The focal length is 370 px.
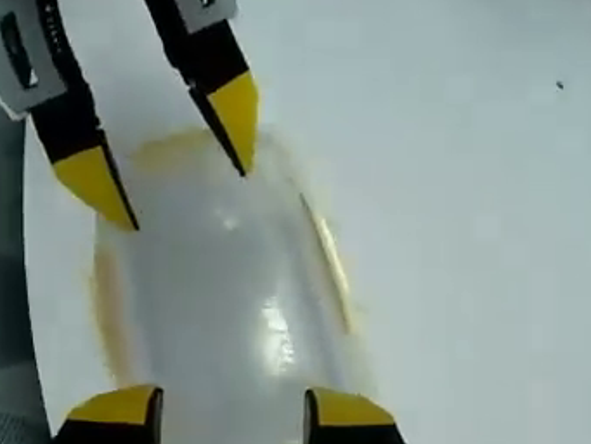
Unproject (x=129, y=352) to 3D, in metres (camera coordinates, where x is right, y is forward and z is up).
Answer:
(-0.103, 0.205, -0.086)

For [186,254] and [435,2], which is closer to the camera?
[186,254]

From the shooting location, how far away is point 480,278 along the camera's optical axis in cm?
23.4

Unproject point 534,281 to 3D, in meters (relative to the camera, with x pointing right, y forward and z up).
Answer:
(0.185, 0.233, -0.046)

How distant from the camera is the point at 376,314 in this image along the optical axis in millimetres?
223

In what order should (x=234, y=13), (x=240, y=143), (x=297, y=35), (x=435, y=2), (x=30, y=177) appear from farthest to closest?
(x=435, y=2) → (x=297, y=35) → (x=30, y=177) → (x=240, y=143) → (x=234, y=13)

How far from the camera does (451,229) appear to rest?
250 millimetres

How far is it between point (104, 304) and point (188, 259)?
0.066 meters

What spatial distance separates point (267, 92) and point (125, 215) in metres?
0.201

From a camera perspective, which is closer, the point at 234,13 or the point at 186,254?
the point at 234,13

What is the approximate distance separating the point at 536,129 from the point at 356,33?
20.9cm

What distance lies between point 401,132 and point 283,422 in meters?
0.230

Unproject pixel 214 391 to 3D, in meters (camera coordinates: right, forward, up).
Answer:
(-0.045, 0.199, -0.102)

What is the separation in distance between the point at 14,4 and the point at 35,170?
24.2cm

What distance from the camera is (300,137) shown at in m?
0.280

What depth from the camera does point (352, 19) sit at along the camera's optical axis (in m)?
0.354

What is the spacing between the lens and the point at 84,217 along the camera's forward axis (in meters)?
0.246

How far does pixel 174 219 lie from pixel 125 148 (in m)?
0.084

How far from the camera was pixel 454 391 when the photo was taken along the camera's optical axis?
20.2 centimetres

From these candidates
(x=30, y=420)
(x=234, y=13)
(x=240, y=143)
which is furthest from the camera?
(x=30, y=420)

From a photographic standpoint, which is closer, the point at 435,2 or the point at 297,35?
the point at 297,35

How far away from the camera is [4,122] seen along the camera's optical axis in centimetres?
28.3

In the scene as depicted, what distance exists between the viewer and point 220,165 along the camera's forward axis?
0.875 ft
